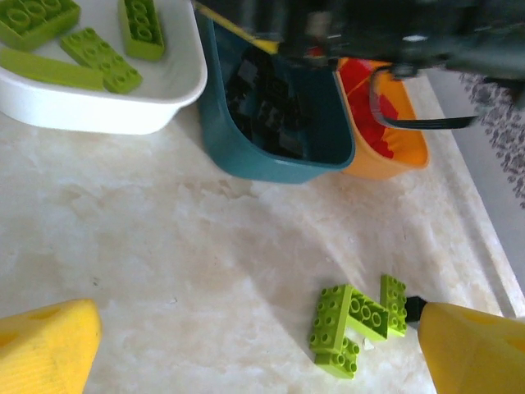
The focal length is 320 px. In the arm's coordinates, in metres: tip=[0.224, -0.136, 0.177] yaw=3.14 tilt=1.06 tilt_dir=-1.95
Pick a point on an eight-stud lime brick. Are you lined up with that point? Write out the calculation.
Eight-stud lime brick: at (90, 51)
Going straight down, the gripper lands at: (121, 346)
Error right in the picture ≈ -0.074 m
Error up in the picture ≈ 0.226 m
Picture right, in the arm's axes = (cos(yaw), sin(yaw)) = (cos(3.14), sin(3.14)) = (-1.000, 0.002)
Picture up, in the arm's axes = (-sin(yaw), cos(yaw)) = (-0.002, -1.000)
Move = error right × picture right + error up × picture up = -0.074 × (-1.000, 0.002) + 0.226 × (-0.002, -1.000) = (0.074, -0.226) m
New position = tip + move = (0.224, -0.136) + (0.074, -0.226) = (0.298, -0.362) m
Distance to move = √(0.074² + (-0.226)²) = 0.238 m
Lined up (within 0.02 m)? 0.238 ≥ 0.02, so no
